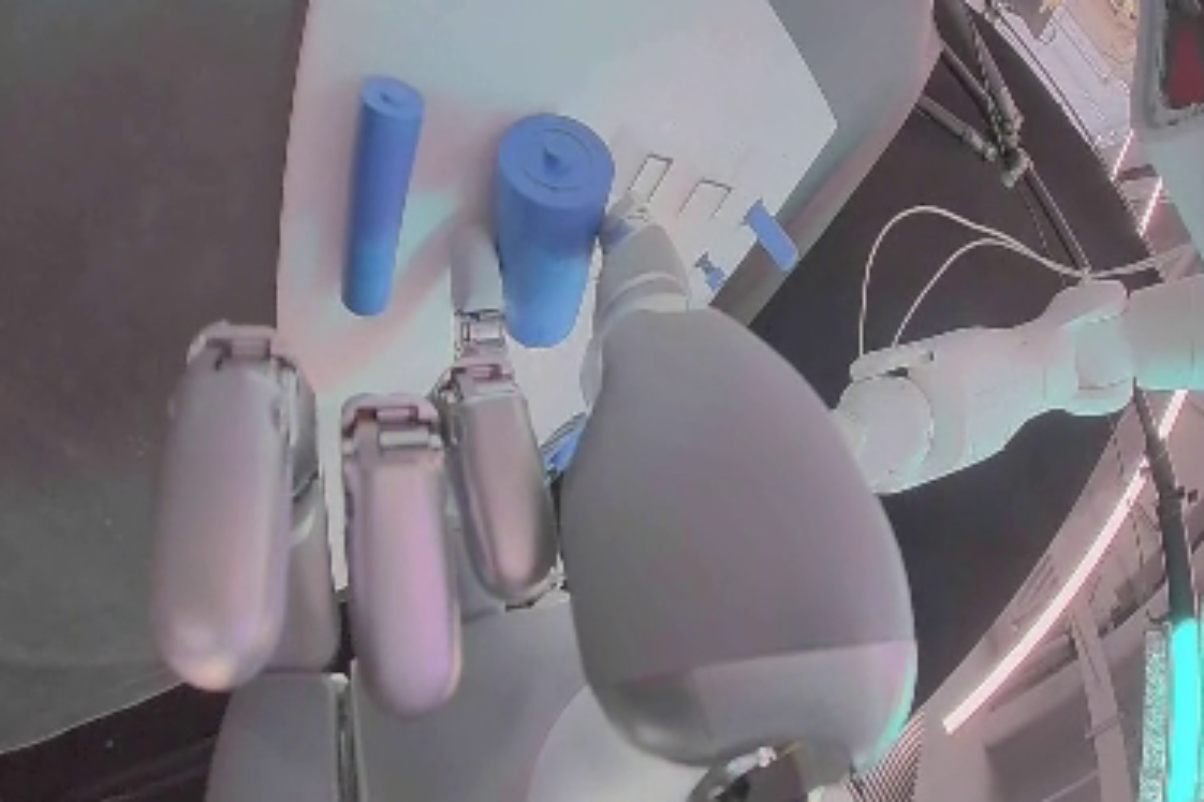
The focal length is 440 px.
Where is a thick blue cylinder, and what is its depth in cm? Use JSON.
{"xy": [387, 107], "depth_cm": 7.6}
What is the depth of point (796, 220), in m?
0.443
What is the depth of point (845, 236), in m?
0.660
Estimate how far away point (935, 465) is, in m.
0.314
